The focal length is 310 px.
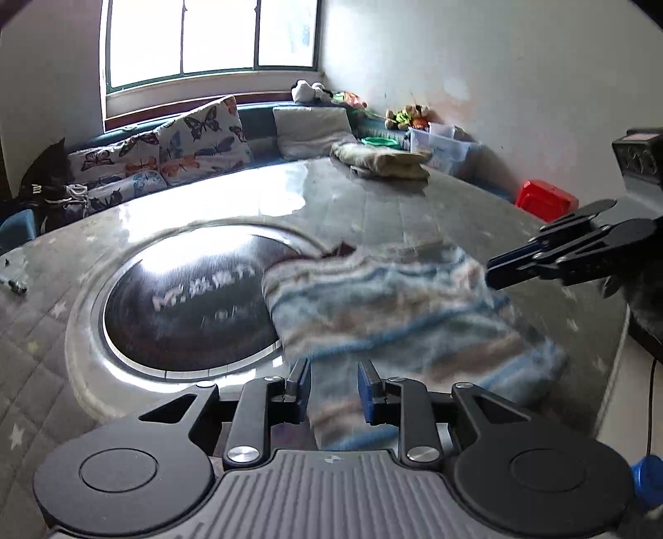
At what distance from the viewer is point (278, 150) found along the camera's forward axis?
6.285ft

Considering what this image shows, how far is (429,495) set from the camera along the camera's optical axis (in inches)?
1.86

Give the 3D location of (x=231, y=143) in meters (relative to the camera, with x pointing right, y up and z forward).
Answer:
(-0.628, 0.903, 1.654)

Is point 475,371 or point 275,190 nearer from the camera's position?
point 475,371

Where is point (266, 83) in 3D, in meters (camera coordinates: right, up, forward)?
(-0.608, 1.860, 2.252)

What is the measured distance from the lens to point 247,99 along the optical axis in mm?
1954

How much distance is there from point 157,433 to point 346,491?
0.048 metres

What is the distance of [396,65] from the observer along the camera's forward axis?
1.855 meters

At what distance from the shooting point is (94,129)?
49.26 inches

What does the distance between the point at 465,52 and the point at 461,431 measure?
2216 millimetres

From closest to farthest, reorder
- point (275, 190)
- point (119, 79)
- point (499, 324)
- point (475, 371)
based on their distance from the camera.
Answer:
1. point (475, 371)
2. point (499, 324)
3. point (275, 190)
4. point (119, 79)

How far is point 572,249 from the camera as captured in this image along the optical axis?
16.8cm

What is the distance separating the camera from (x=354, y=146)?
637mm

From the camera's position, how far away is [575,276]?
0.514 ft

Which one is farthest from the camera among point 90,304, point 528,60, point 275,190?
point 528,60

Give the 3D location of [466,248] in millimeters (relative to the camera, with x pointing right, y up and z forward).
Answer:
(173, 56, 376)

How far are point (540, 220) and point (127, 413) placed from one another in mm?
685

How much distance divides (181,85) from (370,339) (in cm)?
266.2

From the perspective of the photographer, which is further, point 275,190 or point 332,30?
point 332,30

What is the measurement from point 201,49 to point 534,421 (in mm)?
3009

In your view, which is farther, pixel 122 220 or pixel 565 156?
pixel 565 156

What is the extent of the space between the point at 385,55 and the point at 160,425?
2.666 m

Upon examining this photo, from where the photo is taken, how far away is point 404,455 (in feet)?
0.200
